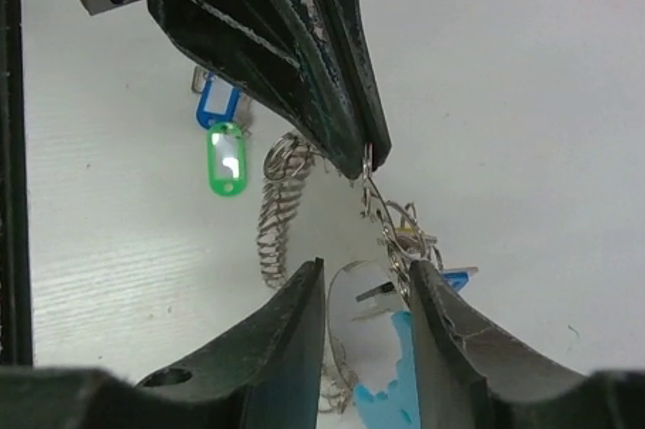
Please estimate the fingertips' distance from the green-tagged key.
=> Approx. 210mm
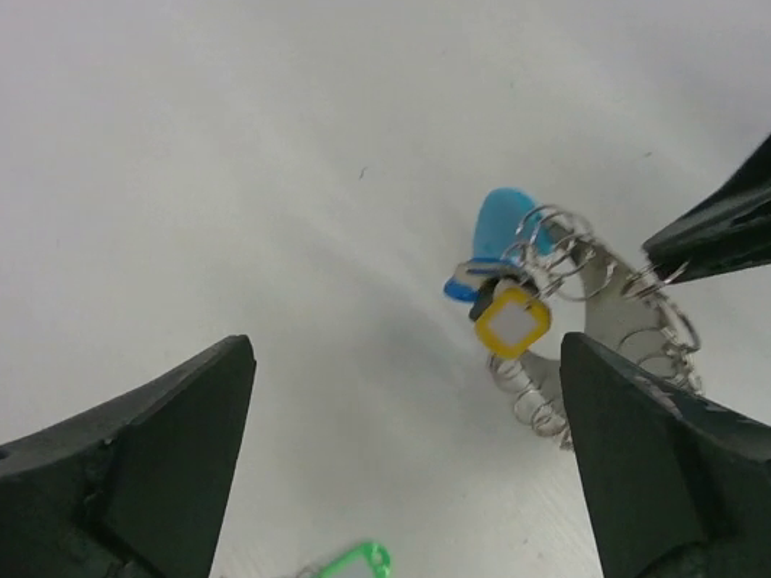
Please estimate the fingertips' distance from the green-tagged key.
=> Approx. 192mm
